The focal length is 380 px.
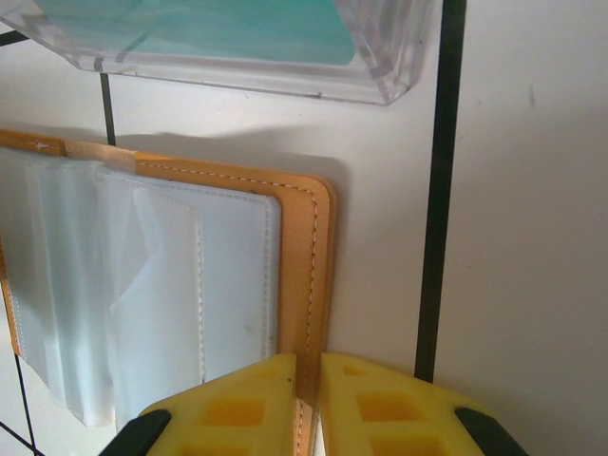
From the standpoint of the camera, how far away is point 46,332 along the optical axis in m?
0.13

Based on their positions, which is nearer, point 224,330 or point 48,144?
point 224,330

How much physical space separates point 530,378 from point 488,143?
0.143 feet

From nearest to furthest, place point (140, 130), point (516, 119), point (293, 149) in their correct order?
1. point (516, 119)
2. point (293, 149)
3. point (140, 130)

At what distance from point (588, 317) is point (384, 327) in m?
0.04

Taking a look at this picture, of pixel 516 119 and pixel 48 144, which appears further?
pixel 48 144

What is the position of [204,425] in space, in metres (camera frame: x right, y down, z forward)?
(-0.016, 0.032, 0.061)

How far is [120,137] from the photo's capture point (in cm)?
11.4

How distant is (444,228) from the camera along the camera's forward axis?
0.233ft

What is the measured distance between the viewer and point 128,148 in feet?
0.37

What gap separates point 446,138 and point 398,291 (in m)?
0.03

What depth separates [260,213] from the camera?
0.265ft

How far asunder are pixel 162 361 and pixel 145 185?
0.05 metres

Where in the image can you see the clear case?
(380, 77)

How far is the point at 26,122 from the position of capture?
140 mm

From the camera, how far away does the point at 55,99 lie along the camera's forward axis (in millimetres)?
128

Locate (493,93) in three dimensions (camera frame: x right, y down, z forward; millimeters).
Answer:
(32, -23, 63)

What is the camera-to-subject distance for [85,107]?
0.12 metres
